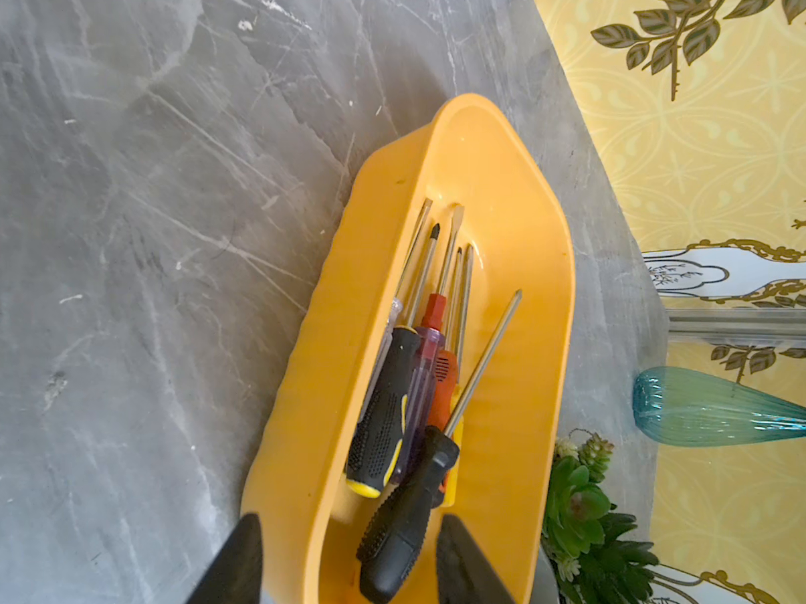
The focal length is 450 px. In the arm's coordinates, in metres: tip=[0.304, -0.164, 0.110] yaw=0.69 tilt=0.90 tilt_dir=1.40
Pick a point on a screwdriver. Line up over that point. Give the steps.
Screwdriver: at (390, 546)
Going straight down, the gripper lands at: (153, 442)
Offset right in the image ≈ 0.108 m
Offset up in the image ≈ -0.064 m
Image right, in the arm's axes = (cos(yaw), sin(yaw)) = (cos(0.69), sin(0.69)) = (0.771, 0.637)
Image up, in the arm's axes = (-sin(yaw), cos(yaw)) = (-0.637, 0.771)
Move = offset right × image right + offset up × image up = 0.108 × (0.771, 0.637) + (-0.064) × (-0.637, 0.771) = (0.124, 0.019) m
Target = tip + move = (0.304, -0.164) + (0.124, 0.019) = (0.428, -0.145) m
Distance to move = √(0.124² + 0.019²) = 0.125 m
Already lined up (within 0.02 m)? 0.125 ≥ 0.02, so no
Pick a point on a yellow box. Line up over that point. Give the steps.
Yellow box: at (467, 162)
Going straight down, the gripper lands at: (153, 442)
Offset right in the image ≈ 0.171 m
Offset up in the image ≈ 0.131 m
Image right, in the arm's axes = (cos(yaw), sin(yaw)) = (cos(0.69), sin(0.69)) = (0.771, 0.637)
Image up, in the arm's axes = (-sin(yaw), cos(yaw)) = (-0.637, 0.771)
Move = offset right × image right + offset up × image up = 0.171 × (0.771, 0.637) + 0.131 × (-0.637, 0.771) = (0.048, 0.210) m
Target = tip + move = (0.304, -0.164) + (0.048, 0.210) = (0.352, 0.046) m
Distance to move = √(0.048² + 0.210²) = 0.215 m
Already lined up (within 0.02 m)? 0.215 ≥ 0.02, so no
